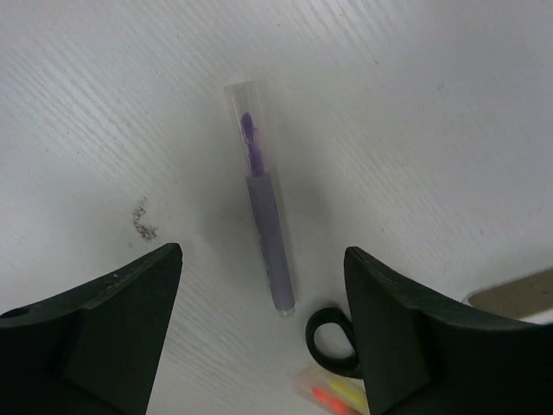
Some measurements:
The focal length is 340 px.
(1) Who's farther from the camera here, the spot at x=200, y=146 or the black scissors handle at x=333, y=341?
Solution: the black scissors handle at x=333, y=341
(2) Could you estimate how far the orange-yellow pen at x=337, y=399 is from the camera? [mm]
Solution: approximately 213 millimetres
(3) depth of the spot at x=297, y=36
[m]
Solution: approximately 0.134 metres
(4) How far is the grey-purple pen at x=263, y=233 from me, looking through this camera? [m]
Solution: approximately 0.163 metres
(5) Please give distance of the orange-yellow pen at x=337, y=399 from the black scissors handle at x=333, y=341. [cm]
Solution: approximately 4.4 centimetres
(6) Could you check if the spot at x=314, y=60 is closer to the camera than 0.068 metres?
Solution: nope
